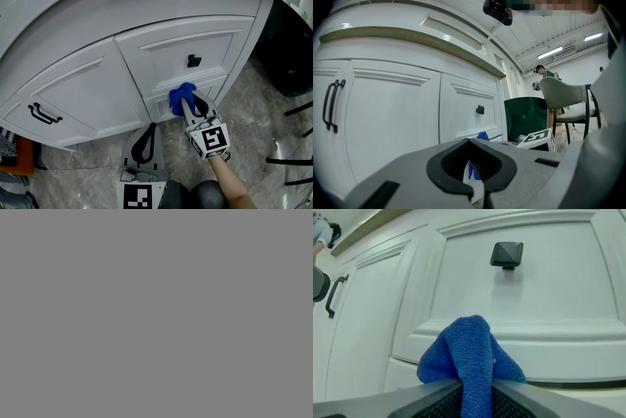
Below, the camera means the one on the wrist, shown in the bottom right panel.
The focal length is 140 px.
Operator: Please work out how wide the knob near x=507, y=255 is. Use cm.
Robot: 3.0 centimetres
Operator: What's nearer the camera in this picture, the cloth near x=464, y=353 or the knob near x=507, y=255?
Robot: the cloth
